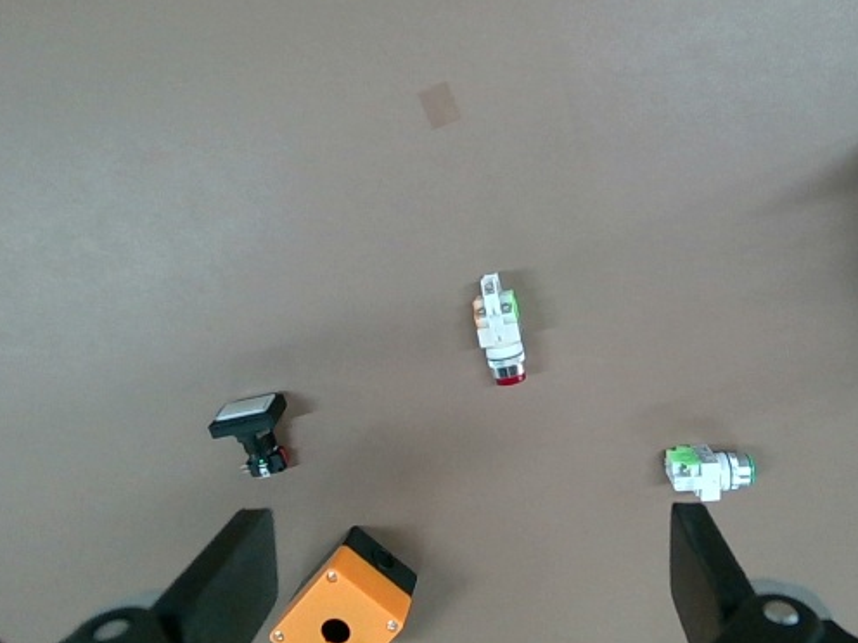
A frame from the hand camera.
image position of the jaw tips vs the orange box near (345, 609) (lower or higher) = higher
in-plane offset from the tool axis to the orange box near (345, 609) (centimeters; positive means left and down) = [12, 22]
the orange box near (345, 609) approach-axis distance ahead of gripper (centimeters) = 31
